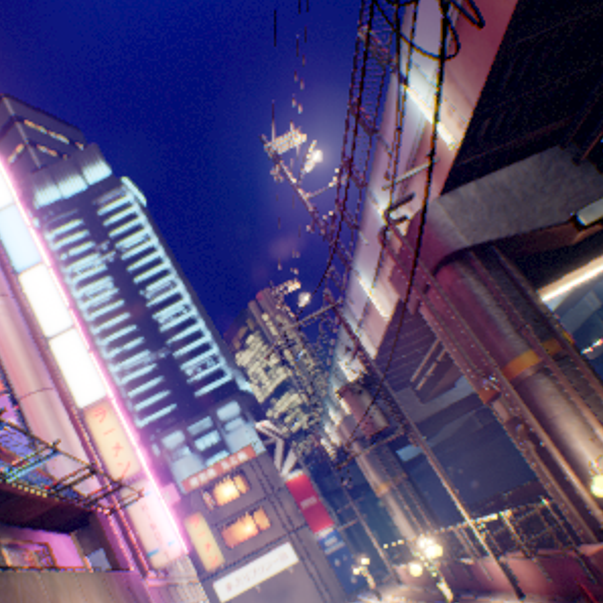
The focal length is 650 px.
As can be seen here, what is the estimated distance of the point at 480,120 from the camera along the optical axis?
14.5 meters

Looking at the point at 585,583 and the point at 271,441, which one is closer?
the point at 585,583

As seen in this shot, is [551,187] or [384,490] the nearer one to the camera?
[551,187]

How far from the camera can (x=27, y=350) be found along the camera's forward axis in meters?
24.2

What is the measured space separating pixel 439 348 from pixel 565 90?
53.8ft

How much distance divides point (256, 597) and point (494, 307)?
35.2 metres

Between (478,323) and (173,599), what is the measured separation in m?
17.6

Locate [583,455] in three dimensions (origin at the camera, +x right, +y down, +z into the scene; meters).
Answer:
(6.07, 3.49, 14.92)

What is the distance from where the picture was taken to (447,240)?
16205mm

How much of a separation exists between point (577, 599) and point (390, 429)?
2231 cm

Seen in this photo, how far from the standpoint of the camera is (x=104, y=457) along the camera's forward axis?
24.1m

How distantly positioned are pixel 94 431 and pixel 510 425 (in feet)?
50.6

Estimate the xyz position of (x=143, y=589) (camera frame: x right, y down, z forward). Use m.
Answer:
(-4.45, 8.11, 17.01)

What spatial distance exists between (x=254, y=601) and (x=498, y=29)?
134ft

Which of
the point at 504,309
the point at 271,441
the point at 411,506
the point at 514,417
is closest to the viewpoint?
the point at 504,309

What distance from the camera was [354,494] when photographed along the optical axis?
2422 inches

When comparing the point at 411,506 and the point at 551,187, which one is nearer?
the point at 551,187

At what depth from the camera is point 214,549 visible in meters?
35.3

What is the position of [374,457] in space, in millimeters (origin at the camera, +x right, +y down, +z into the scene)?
(3877, 8879, 36262)

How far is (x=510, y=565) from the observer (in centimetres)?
1752

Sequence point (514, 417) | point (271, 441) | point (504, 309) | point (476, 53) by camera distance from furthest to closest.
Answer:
point (271, 441), point (514, 417), point (504, 309), point (476, 53)

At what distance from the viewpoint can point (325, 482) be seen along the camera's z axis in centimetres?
6052

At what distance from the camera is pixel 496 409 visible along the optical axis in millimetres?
17181
